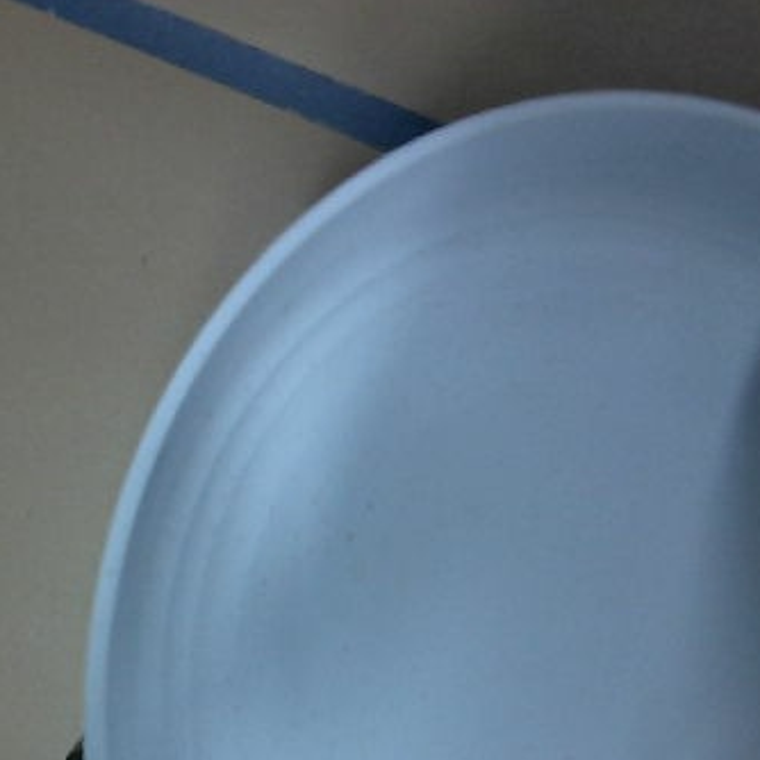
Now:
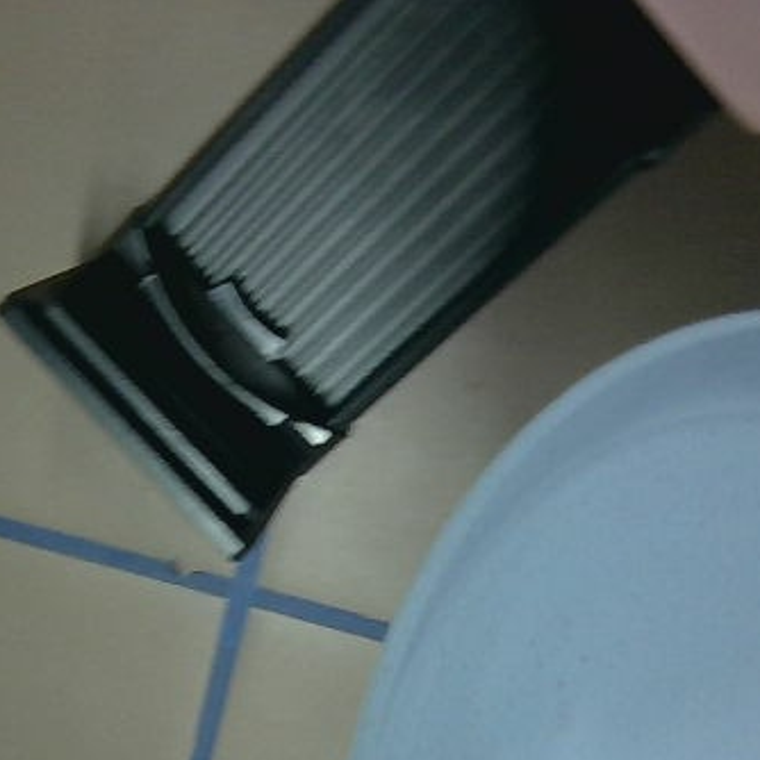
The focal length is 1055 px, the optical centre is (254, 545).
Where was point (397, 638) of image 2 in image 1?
moved
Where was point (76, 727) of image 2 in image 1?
out of view
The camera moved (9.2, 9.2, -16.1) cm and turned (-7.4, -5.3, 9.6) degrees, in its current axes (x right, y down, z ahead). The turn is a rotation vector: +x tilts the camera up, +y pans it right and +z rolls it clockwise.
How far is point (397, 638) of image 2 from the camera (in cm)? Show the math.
Match in image 1: it moved, so can't triangulate
Estimated depth ≈ 17.6 cm
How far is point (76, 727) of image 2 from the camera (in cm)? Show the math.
Match in image 1: out of view, so can't triangulate
Estimated depth ≈ 48.4 cm
